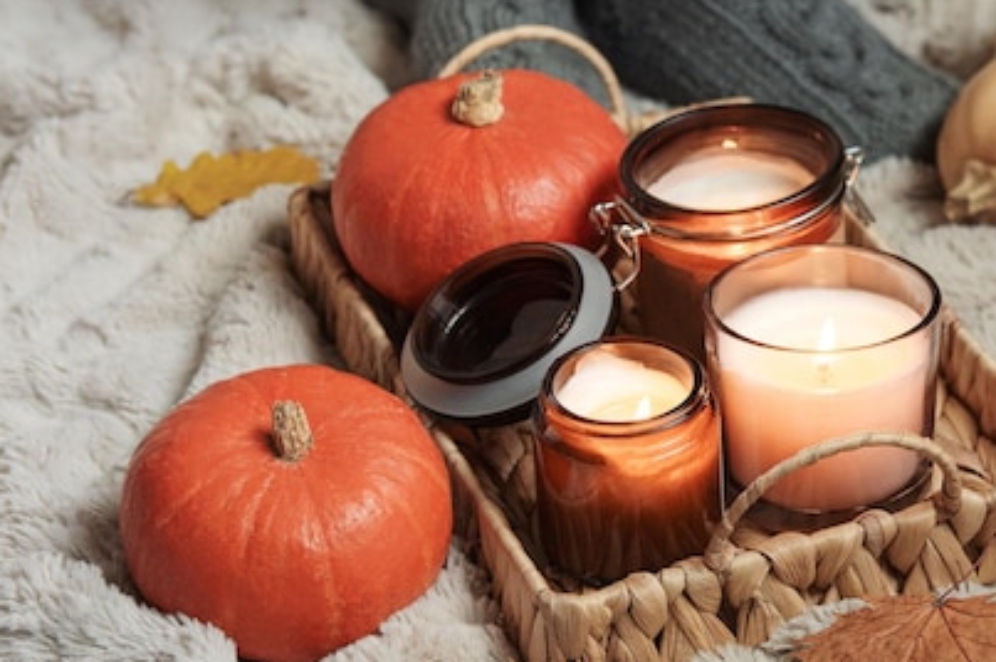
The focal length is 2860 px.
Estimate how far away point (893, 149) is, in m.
1.241
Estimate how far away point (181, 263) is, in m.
1.162
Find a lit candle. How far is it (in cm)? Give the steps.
Position in the image: (824, 369)
Endpoints: (824, 248), (824, 510)
Apparent span = 510 − 248 = 262 px
Physical span ≈ 8.8 cm
Distance from the camera = focal length × physical span / apparent span = 2860 × 8.8 / 262 = 96.1 cm
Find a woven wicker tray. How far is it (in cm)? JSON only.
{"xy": [742, 564], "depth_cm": 93.2}
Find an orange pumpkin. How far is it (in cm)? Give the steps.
Position in the image: (287, 510)
Endpoints: (122, 524), (451, 497)
Apparent span = √((451 − 122)² + (524 − 497)²) = 330 px
Physical span ≈ 11.0 cm
Distance from the camera = focal length × physical span / apparent span = 2860 × 11.0 / 330 = 95.3 cm
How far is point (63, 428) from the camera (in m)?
1.065
